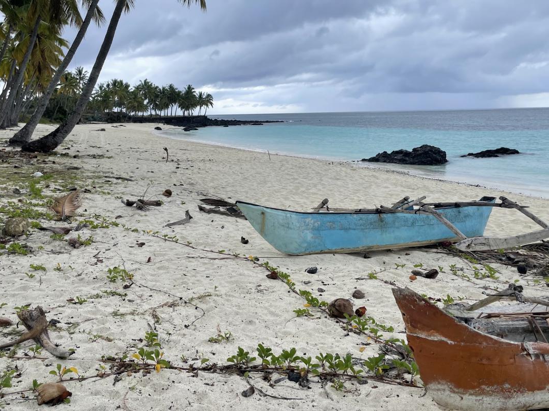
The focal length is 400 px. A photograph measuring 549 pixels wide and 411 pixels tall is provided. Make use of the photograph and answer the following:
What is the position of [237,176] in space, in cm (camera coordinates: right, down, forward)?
(-115, -91, 1255)

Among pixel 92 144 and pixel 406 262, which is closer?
pixel 406 262

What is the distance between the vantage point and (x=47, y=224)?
5.48m

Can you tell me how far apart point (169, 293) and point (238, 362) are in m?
1.40

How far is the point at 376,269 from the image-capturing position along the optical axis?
5212 mm

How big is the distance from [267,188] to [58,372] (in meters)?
8.54

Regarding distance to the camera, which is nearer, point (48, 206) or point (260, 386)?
point (260, 386)

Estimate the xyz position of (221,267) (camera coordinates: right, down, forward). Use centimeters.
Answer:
(-64, 75, 481)

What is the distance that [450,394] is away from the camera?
2333mm

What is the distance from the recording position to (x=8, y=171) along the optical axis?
9.09 meters

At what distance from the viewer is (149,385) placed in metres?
2.54

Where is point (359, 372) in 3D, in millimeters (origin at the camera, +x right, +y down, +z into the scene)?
(569, 1128, 2731)

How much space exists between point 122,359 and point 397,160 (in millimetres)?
21844

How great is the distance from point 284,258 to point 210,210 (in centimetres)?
251

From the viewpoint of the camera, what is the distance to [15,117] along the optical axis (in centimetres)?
3177

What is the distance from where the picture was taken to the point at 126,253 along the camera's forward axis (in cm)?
492

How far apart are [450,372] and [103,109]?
84.1 m

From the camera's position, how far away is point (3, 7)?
1717 centimetres

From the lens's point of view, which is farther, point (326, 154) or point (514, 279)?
point (326, 154)

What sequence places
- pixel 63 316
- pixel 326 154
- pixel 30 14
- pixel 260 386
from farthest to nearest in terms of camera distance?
pixel 326 154 → pixel 30 14 → pixel 63 316 → pixel 260 386

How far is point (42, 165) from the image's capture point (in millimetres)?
10406

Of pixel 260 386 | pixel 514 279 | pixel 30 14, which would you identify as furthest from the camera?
pixel 30 14

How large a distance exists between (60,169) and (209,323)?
8.48 metres
